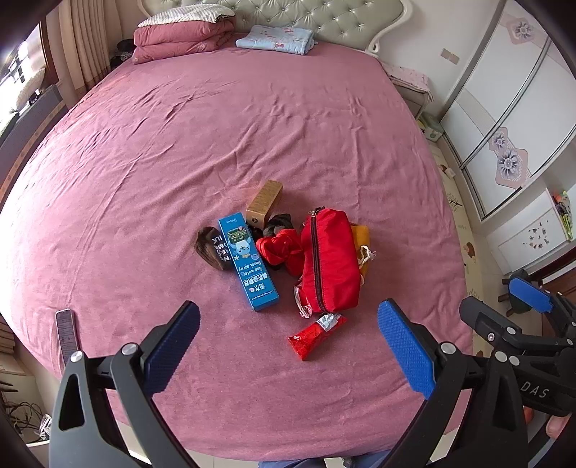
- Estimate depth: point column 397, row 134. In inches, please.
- about 26.9 inches
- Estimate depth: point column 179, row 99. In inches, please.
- about 25.0 inches
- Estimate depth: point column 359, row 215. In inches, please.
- about 19.3 inches
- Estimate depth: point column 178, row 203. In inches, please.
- about 17.4 inches
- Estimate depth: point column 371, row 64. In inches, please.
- about 41.6 inches
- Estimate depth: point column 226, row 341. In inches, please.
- about 13.6 inches
